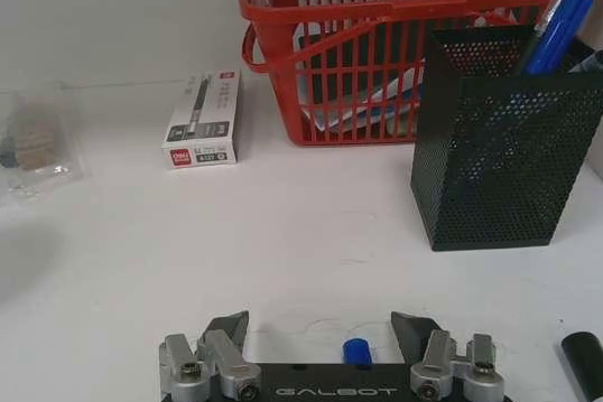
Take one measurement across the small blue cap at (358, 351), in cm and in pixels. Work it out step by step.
Physical size ≈ 1.3 cm
Opposite edges: (343, 351), (371, 351)
Size in pixels = 371 − 343 = 28 px
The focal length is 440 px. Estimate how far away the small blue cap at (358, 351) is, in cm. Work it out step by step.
Depth = focal length × physical size ÷ size in pixels = 440 × 1.3 ÷ 28 = 20.4 cm
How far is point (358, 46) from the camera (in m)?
0.297
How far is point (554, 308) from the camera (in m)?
0.231
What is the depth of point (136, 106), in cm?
45.8
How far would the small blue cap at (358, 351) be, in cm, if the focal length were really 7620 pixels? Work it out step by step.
Depth = focal length × physical size ÷ size in pixels = 7620 × 1.3 ÷ 28 = 353.8 cm
